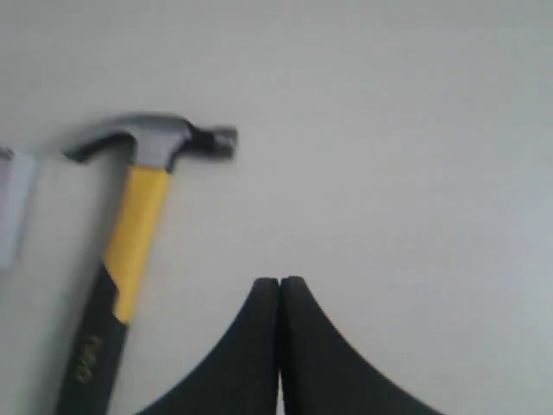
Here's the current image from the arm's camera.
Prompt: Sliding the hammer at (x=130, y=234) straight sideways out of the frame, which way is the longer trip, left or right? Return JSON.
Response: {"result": "right"}

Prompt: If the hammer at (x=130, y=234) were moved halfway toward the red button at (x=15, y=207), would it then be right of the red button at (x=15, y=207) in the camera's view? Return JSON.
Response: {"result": "yes"}

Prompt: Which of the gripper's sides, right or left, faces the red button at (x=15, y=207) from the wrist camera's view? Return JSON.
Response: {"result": "left"}

